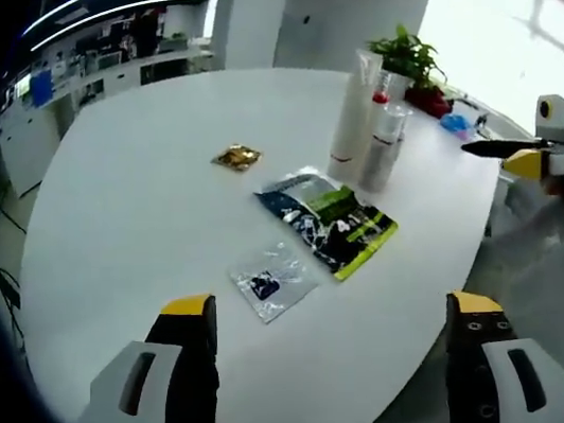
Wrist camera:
Query: depth of the white tabletop seen at (154, 216)
Report lengths in cm. Roughly is fine.
Result: approximately 24 centimetres
Query: The spot at (222, 85) further away than the spot at (172, 117)?
Result: yes
Query: Find how much deeper the spot at (205, 30) is than the spot at (216, 110) in this image. Report lengths in cm. Roughly is fine.
Result: approximately 301 centimetres
Query: Pick the nearer of the spot at (280, 89) and the spot at (168, 54).
Result: the spot at (280, 89)
Query: How far is the white tabletop seen at (154, 216) away from the spot at (172, 117)? Report lengths in cm. Roughly is fine.
Result: approximately 33 centimetres
Query: Tell me the distance from the viewpoint to the spot at (413, 163). Report lengths in cm. Roughly is fine.
Result: approximately 39 centimetres
Query: How far would I have to move to get from the spot at (205, 30) to the spot at (280, 89) in a straight line? Report lengths in cm. Roughly is fine.
Result: approximately 482 centimetres
Query: What is the Euclidean distance between the spot at (413, 163) and the spot at (222, 85)? Report lengths in cm. Roughly is fine.
Result: approximately 66 centimetres
